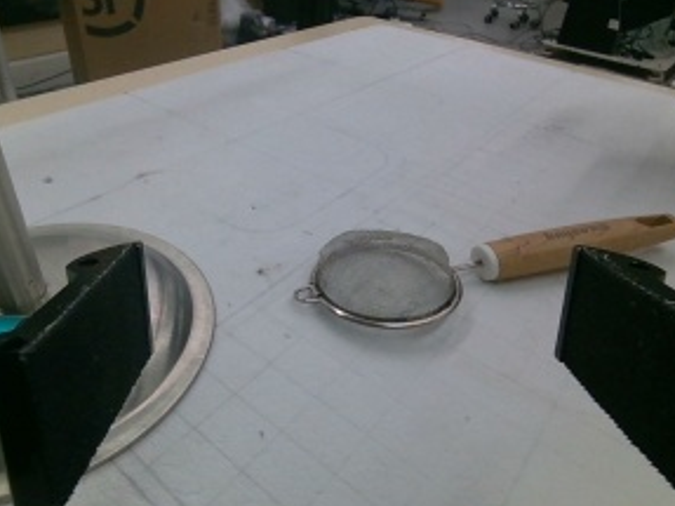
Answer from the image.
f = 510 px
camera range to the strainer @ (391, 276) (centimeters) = 26
